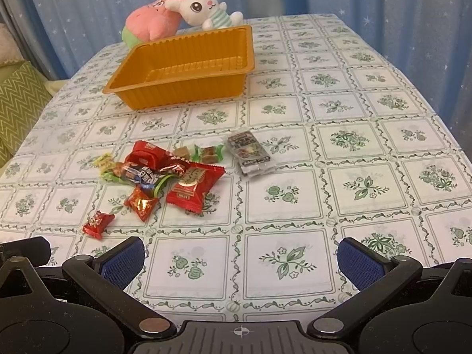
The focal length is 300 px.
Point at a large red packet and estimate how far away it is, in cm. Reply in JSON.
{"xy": [196, 183], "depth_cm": 33.6}
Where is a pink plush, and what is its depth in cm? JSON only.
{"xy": [150, 22], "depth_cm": 64.9}
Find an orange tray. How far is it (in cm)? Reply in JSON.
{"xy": [181, 68], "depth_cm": 62.9}
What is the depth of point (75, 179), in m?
0.42
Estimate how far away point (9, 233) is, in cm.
35.1
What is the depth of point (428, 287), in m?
0.07
